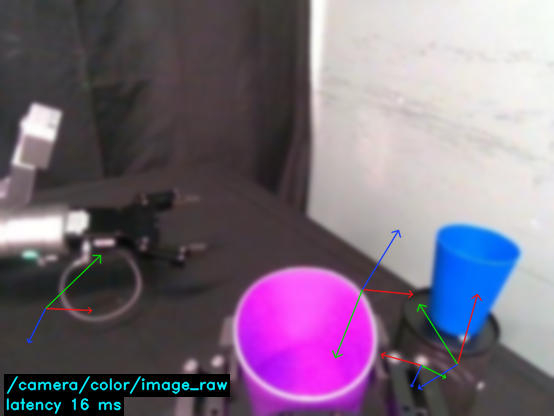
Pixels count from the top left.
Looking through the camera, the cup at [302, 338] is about 17 centimeters away.
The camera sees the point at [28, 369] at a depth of 40 centimeters.
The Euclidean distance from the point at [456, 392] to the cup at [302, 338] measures 24 centimeters.
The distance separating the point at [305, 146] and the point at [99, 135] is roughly 53 centimeters.
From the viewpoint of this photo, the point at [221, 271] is 56 centimeters away.
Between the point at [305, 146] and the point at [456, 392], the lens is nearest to the point at [456, 392].
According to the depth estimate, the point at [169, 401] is 37 centimeters from the camera.
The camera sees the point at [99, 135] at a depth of 80 centimeters.
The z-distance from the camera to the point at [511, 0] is 59 centimeters.
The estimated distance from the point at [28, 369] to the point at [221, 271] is 25 centimeters.
